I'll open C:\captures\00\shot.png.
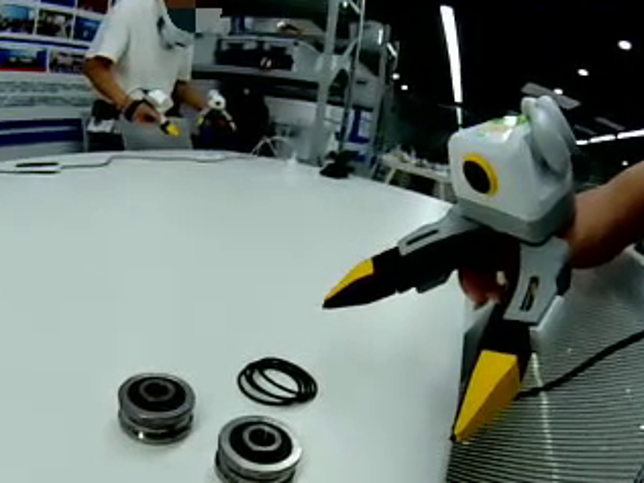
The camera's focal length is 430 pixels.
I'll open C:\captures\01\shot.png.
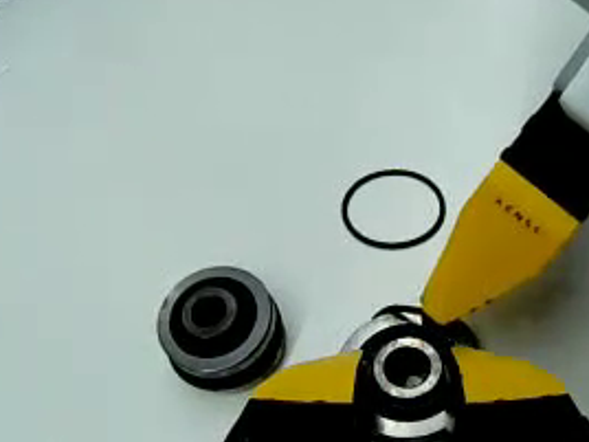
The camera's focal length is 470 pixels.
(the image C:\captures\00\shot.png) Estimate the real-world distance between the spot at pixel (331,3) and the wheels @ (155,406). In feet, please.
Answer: ~8.5 feet
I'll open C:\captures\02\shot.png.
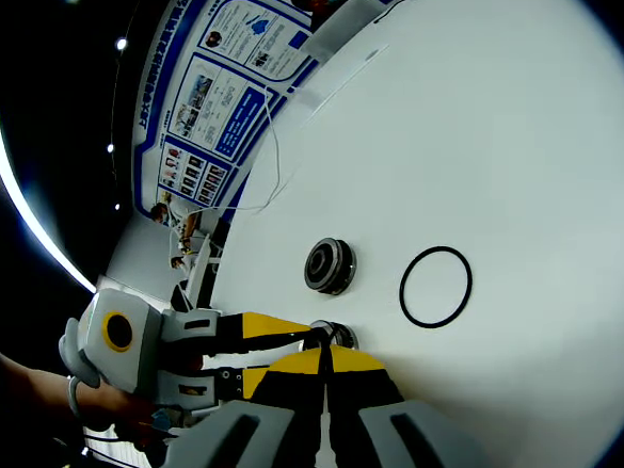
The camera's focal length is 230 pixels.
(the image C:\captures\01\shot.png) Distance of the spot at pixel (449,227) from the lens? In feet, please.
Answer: ~0.6 feet
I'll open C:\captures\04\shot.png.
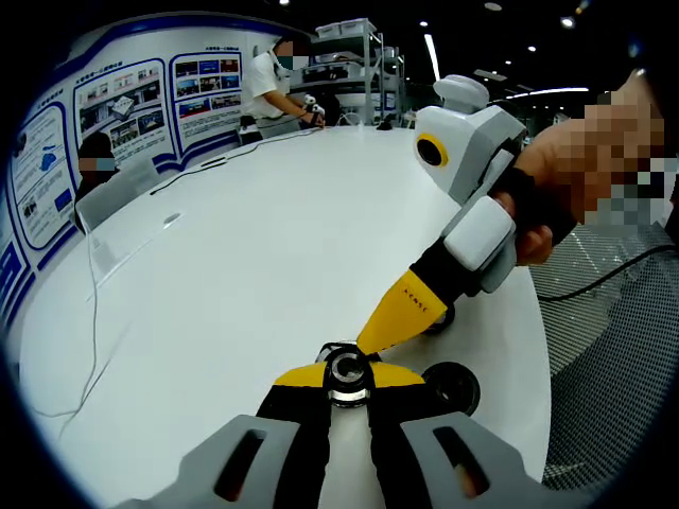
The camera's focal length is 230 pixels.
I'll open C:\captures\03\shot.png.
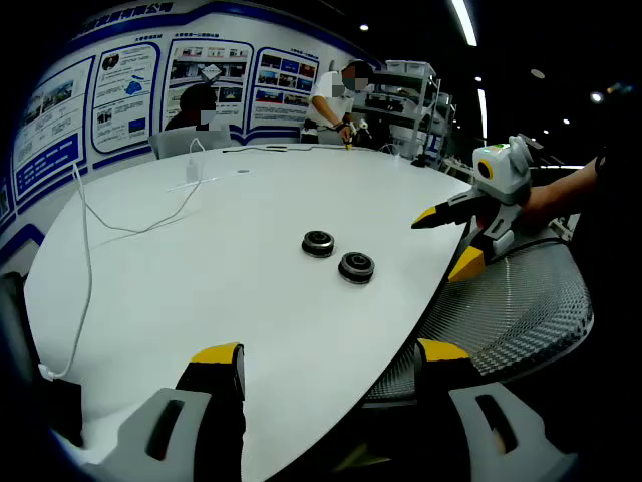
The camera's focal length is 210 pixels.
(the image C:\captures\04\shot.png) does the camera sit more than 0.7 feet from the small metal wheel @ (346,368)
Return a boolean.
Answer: false
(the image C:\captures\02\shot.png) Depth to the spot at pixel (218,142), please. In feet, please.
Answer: ~8.0 feet
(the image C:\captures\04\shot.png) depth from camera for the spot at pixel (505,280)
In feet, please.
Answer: ~0.6 feet
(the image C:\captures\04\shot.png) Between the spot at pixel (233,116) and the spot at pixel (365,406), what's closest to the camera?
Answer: the spot at pixel (365,406)
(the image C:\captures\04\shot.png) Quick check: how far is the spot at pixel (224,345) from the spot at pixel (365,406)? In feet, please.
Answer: ~0.4 feet
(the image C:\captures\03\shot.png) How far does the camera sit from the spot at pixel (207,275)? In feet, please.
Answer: ~0.7 feet
